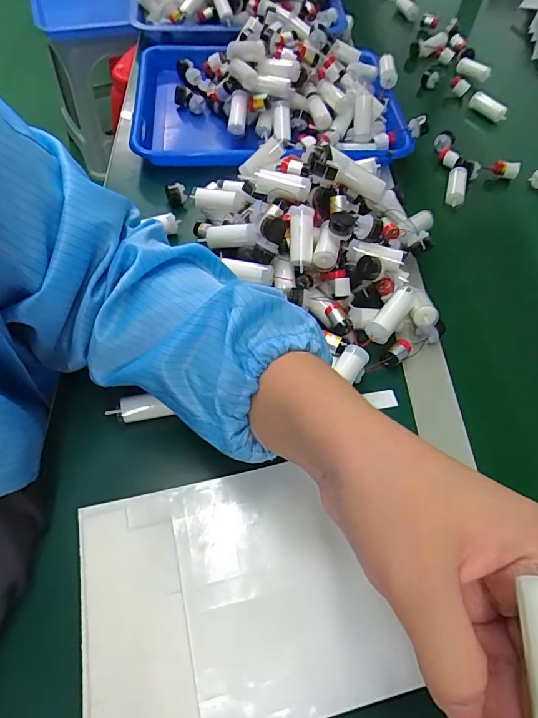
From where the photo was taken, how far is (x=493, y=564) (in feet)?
0.541

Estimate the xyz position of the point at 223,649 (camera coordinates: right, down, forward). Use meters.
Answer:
(-0.028, 0.179, 0.266)

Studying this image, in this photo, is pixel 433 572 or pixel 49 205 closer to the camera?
pixel 433 572

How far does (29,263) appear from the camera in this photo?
23.4 cm

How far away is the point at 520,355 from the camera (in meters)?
0.474

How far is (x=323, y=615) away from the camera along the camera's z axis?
0.273m

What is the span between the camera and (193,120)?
1.830 feet

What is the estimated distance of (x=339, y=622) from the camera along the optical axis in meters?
0.271

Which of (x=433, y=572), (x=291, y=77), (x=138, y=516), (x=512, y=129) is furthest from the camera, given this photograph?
(x=512, y=129)

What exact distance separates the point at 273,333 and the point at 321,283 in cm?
18.0

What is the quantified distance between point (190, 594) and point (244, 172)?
403 mm

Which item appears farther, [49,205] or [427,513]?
[49,205]

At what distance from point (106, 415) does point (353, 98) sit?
0.461m

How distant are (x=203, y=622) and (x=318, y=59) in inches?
24.23

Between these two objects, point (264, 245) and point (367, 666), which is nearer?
point (367, 666)

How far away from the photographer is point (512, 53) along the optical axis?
830 mm

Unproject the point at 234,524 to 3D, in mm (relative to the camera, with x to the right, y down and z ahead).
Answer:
(-24, 117, 304)

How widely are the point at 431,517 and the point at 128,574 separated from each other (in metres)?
0.210

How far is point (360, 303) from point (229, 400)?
216 millimetres

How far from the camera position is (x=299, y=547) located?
0.295 m

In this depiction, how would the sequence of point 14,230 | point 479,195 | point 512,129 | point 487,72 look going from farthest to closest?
point 512,129 > point 487,72 > point 479,195 > point 14,230

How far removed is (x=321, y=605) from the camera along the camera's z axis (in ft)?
0.907

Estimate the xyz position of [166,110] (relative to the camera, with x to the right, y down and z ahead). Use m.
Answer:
(-0.138, -0.337, 0.584)
